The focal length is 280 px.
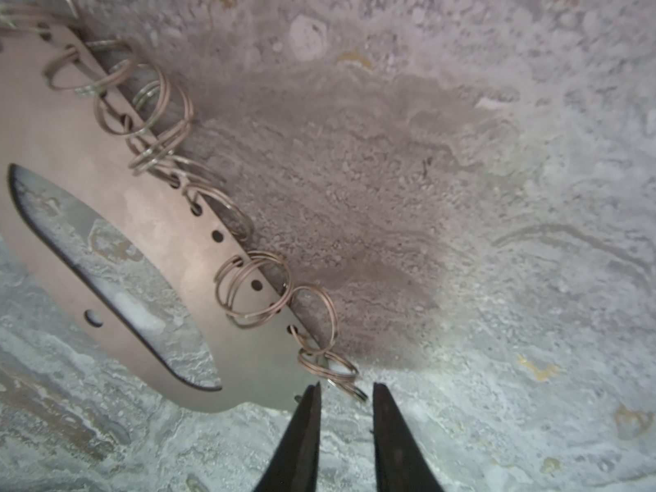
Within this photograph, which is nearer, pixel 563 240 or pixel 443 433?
pixel 563 240

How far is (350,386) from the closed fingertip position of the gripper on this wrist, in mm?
15

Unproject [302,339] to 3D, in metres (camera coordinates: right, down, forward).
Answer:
(-0.009, 0.033, 0.105)

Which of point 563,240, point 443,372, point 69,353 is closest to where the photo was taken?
point 563,240

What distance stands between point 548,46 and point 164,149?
0.370ft

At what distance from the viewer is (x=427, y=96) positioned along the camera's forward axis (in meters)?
0.074

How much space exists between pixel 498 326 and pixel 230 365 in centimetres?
10.3

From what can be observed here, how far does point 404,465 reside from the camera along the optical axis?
0.202 feet

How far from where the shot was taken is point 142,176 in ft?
0.308

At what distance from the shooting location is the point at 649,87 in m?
0.065

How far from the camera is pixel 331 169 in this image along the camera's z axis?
0.280 feet

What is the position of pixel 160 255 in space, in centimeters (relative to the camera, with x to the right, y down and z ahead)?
(-5.9, 0.3, 10.3)

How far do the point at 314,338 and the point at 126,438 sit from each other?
0.116 meters

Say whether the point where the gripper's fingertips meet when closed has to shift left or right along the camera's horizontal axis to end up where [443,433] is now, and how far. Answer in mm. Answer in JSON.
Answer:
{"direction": "right", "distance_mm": 42}

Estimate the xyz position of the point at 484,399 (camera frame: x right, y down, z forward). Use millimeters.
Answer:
(61, 56, 104)

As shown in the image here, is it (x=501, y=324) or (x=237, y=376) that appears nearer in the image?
(x=501, y=324)

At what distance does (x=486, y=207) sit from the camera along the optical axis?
0.081 meters

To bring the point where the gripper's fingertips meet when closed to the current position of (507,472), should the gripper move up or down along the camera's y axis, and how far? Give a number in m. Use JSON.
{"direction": "down", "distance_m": 0.041}

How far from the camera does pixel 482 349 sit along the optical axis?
0.097m

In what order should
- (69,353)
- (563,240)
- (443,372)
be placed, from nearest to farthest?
(563,240)
(443,372)
(69,353)

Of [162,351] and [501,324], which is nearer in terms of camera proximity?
[501,324]

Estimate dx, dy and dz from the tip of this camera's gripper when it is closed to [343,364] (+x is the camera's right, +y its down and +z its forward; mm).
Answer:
(0, -7, 13)

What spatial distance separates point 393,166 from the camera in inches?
3.22

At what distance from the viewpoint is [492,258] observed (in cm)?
8.5

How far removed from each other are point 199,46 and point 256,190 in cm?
4.0
